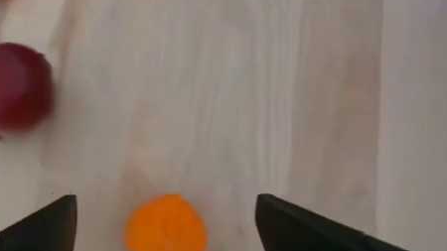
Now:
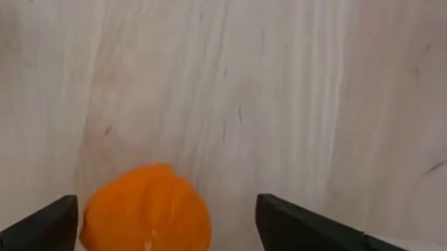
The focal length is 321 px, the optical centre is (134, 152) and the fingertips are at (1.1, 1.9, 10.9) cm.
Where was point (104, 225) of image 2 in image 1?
[139, 234]
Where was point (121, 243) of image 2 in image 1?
[151, 243]
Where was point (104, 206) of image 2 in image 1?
[139, 222]
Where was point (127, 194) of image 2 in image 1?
[153, 214]
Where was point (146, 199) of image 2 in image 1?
[165, 217]
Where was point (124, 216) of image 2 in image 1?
[152, 228]
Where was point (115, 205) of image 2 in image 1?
[145, 221]
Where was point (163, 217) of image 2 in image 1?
[176, 228]
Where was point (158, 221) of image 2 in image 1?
[173, 231]
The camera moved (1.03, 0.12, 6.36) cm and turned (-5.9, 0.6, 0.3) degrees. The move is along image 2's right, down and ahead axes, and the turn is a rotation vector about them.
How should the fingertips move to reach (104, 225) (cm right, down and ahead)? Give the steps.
Same point in image 1: (139, 234)
Lens distortion: small
Corrected for the turn = (139, 234) rotated by (5.9, -0.6, -0.3) degrees = (136, 200)
Disparity in x = 136 - 104 = 32 px
Pixels from centre = 136 - 134 = 2 px
Depth = (focal length * move right - pixels from centre * move ahead) / disparity = (321 * 1.03 - 2 * 6.36) / 32 = (330.63 - 12.72) / 32 = 317.91 / 32 = 9.9 cm
Right of the camera = (x - centre x) * depth / focal length = (104 - 134) * 9.9 / 321 = -0.9 cm
Down from the camera = (y - centre y) * depth / focal length = (225 - 152) * 9.9 / 321 = 2.3 cm
Offset = (right, down, depth) - fingertips = (-0.9, 2.3, 9.9) - (1.1, 1.9, 10.9) = (-2.0, 0.4, -1.0) cm
Between the fingers? yes
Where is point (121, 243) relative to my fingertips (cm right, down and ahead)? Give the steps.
Same point in image 1: (151, 243)
Lens distortion: small
Corrected for the turn = (151, 243) rotated by (5.9, -0.6, -0.3) degrees = (148, 208)
Disparity in y = 208 - 243 = -35 px
Pixels from centre = 208 - 152 = 56 px
Depth = (focal length * move down - pixels from centre * move ahead) / disparity = (321 * 0.12 - 56 * 6.36) / (-35) = (38.52 - 356.16) / (-35) = -317.64 / (-35) = 9.1 cm
Right of the camera = (x - centre x) * depth / focal length = (121 - 134) * 9.1 / 321 = -0.4 cm
Down from the camera = (y - centre y) * depth / focal length = (243 - 152) * 9.1 / 321 = 2.6 cm
Offset = (right, down, depth) - fingertips = (-0.4, 2.6, 9.1) - (1.1, 1.9, 10.9) = (-1.5, 0.7, -1.8) cm
Between the fingers? yes
